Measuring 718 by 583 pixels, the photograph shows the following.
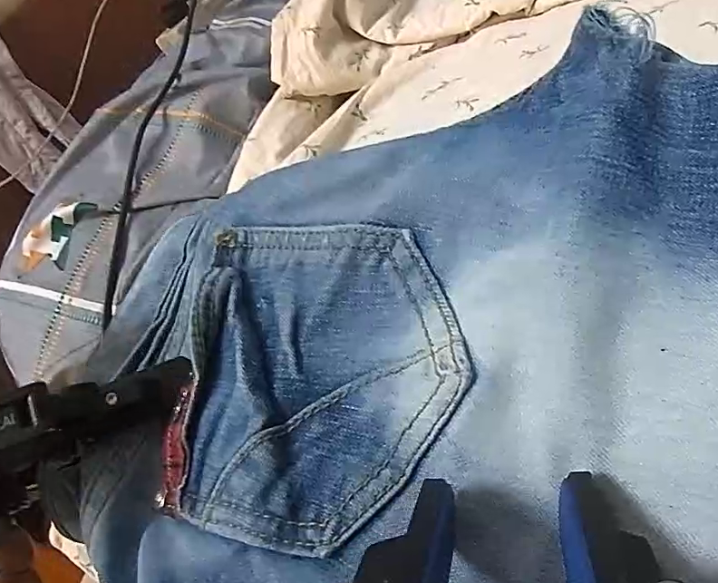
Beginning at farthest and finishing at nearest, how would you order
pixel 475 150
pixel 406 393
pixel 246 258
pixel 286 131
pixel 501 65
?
1. pixel 286 131
2. pixel 501 65
3. pixel 246 258
4. pixel 475 150
5. pixel 406 393

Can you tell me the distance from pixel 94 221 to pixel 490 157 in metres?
0.37

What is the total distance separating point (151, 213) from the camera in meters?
0.42

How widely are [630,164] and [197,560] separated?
0.17 m

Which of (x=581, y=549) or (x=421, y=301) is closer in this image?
(x=581, y=549)

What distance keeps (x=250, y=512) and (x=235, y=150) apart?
0.34m

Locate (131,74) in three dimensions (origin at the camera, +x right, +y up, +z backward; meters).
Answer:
(-0.334, 0.301, -0.698)

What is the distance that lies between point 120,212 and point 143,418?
10.69 inches

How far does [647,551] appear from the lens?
0.253 ft

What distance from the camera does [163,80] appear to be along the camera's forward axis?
50.2 centimetres

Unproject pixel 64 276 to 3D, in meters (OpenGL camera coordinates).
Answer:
(-0.243, 0.017, -0.408)

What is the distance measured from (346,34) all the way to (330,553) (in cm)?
37.9

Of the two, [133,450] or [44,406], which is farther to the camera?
[133,450]

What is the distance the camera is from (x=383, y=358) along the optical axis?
15.8 centimetres

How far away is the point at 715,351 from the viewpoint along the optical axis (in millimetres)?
94

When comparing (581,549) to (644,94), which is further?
(644,94)

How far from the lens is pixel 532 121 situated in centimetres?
16.2

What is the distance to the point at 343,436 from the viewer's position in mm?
154

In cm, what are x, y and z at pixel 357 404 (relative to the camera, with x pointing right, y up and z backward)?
(-0.1, -3.2, -15.6)

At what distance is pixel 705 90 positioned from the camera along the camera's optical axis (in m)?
0.12

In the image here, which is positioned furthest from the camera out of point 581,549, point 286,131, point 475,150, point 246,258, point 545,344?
point 286,131

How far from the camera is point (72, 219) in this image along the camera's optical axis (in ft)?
1.43
